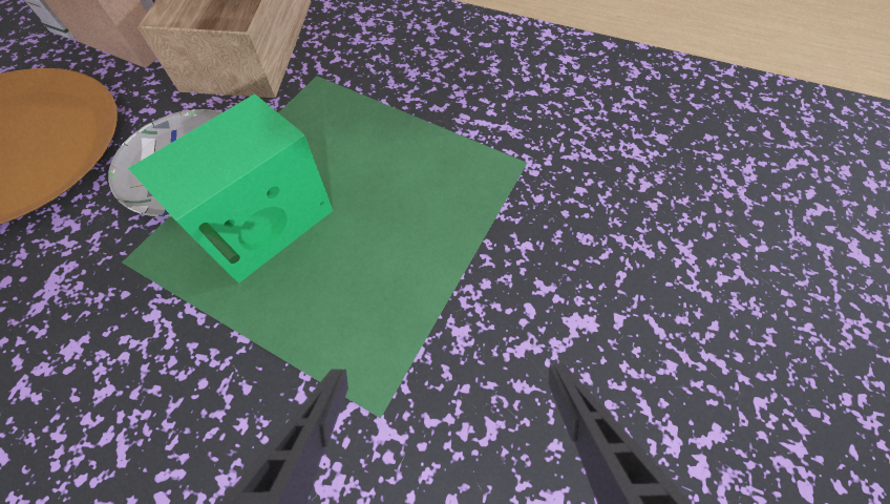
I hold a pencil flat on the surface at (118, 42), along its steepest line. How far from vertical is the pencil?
0 degrees
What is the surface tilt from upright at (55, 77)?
58 degrees
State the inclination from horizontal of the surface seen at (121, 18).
90 degrees
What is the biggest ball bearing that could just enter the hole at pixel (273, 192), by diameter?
12 millimetres
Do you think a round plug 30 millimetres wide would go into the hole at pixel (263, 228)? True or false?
True
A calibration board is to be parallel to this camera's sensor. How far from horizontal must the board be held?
29 degrees
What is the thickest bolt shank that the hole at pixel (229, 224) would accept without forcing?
10 millimetres
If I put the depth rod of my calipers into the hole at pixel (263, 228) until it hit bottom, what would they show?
9 millimetres
